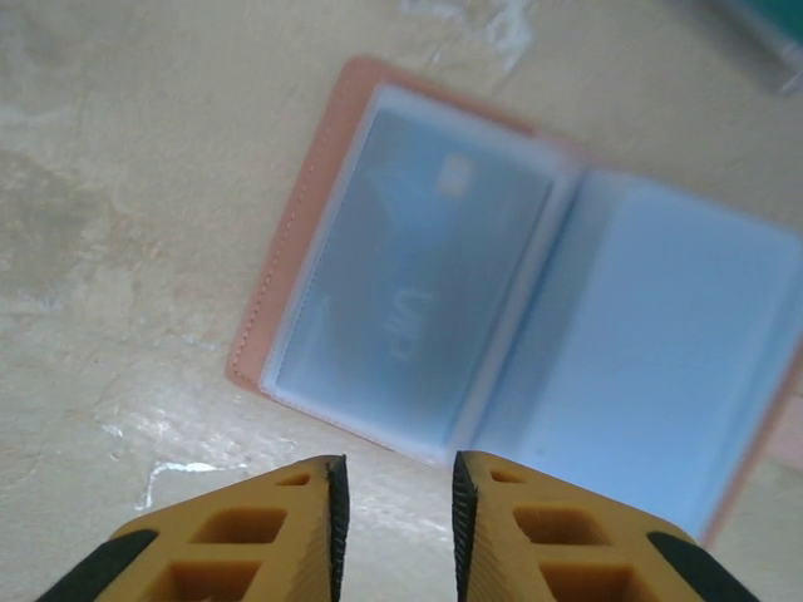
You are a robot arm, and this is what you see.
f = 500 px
Input: Express, in the camera's frame, the shift needed to bring the light blue credit card at (x=414, y=277) to the location of the card holder at (x=295, y=240): left/right, up/down, forward/back.
Output: left 36 mm, up 12 mm and forward 7 mm
Input: Check this for me: is the light blue credit card at (x=414, y=277) wider than 30 mm? (yes/no)
Output: yes
